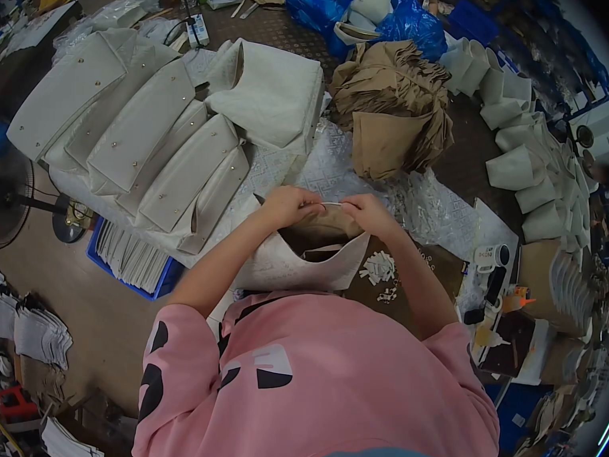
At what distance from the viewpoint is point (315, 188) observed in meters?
0.699

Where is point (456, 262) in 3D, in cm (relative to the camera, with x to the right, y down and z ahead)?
(55.9, 11.6, 76.9)

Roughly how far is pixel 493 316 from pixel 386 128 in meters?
0.896

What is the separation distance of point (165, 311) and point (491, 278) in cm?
106.7

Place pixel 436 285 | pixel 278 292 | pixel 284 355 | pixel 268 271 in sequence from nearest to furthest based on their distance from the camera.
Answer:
pixel 284 355
pixel 436 285
pixel 268 271
pixel 278 292

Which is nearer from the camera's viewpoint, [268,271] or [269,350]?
[269,350]

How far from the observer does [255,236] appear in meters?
0.429

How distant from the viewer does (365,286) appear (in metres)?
0.682

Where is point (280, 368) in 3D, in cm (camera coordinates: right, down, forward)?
(-2.2, 14.2, 22.1)

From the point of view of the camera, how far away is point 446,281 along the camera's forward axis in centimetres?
73.5

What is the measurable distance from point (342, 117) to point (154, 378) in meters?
0.781

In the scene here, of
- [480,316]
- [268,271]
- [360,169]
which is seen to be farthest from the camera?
[480,316]

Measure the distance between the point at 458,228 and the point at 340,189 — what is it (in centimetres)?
51.1

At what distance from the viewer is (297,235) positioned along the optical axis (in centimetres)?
54.5

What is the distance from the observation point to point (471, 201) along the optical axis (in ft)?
2.749

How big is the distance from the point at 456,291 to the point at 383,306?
313 mm

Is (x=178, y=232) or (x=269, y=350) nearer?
(x=269, y=350)

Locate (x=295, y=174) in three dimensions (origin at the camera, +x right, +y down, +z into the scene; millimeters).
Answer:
(-26, -155, 694)

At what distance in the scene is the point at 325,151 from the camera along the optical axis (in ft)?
2.361

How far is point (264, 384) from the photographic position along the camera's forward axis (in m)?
0.205

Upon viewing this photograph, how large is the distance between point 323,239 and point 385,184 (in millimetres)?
306

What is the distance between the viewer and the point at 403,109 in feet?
1.893

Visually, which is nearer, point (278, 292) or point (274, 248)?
point (274, 248)
